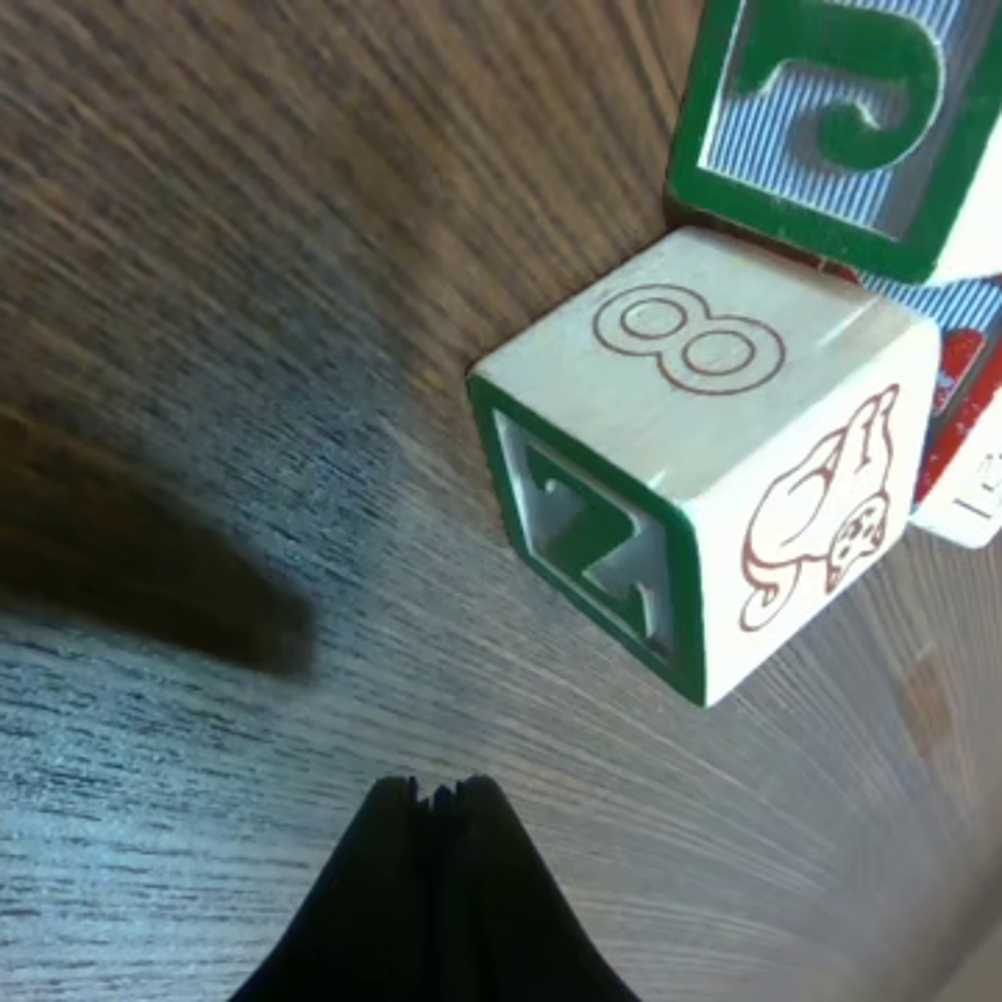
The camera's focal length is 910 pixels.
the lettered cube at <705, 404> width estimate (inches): 1.6
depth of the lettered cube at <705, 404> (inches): 2.9
